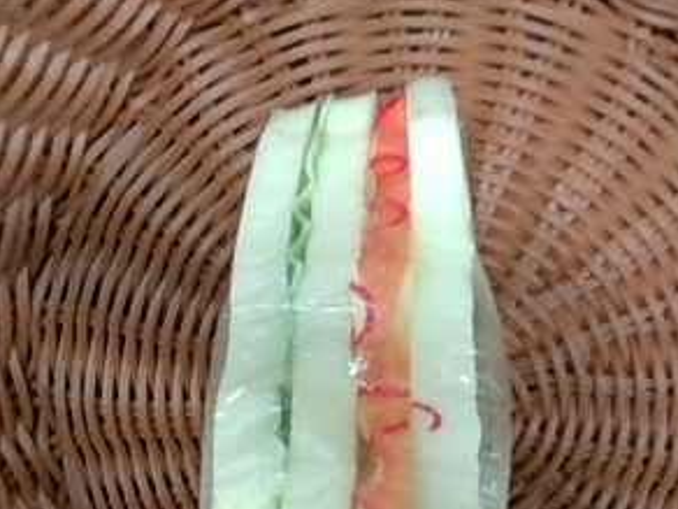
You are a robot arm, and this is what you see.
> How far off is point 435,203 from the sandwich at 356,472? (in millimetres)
It's about 57 millimetres.
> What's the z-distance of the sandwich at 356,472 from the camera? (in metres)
It's 0.152 metres away.
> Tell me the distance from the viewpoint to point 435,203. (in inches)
About 7.1 inches.
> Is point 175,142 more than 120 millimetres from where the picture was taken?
Yep
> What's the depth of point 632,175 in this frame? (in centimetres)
About 22.4 centimetres from the camera.
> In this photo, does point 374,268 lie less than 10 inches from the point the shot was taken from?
Yep
